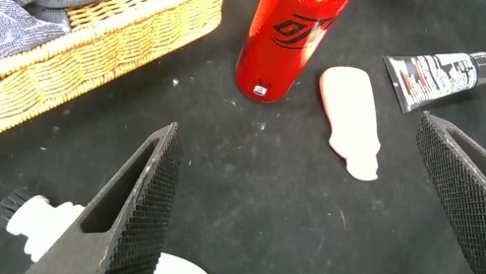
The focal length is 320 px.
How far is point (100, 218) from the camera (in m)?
0.078
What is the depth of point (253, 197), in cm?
27.2
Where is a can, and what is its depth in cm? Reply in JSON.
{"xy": [285, 28], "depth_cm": 22.0}
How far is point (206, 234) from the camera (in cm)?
24.9
